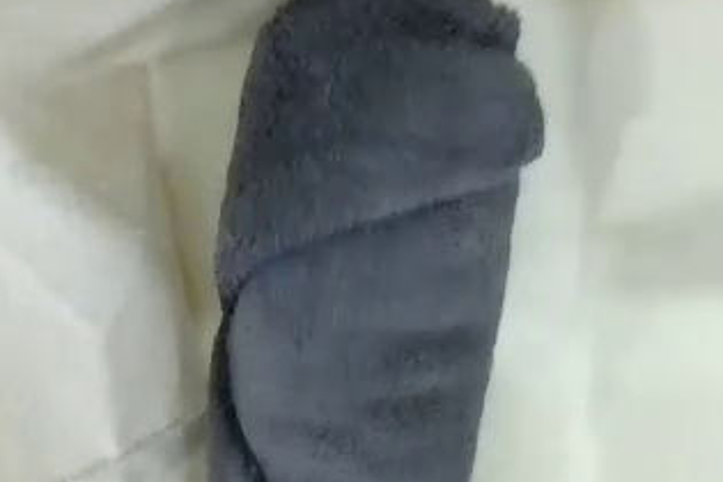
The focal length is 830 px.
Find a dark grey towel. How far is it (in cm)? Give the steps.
Position in the image: (366, 311)
Endpoints: (220, 286), (496, 333)
Size in the image = √((496 - 220)² + (333 - 286)²) = 280 px
Physical size ≈ 7.2 cm
Depth = focal length × physical size / size in the image = 830 × 7.2 / 280 = 21.3 cm
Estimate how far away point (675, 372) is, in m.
0.250
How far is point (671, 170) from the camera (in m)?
0.231
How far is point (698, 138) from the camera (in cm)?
22.6
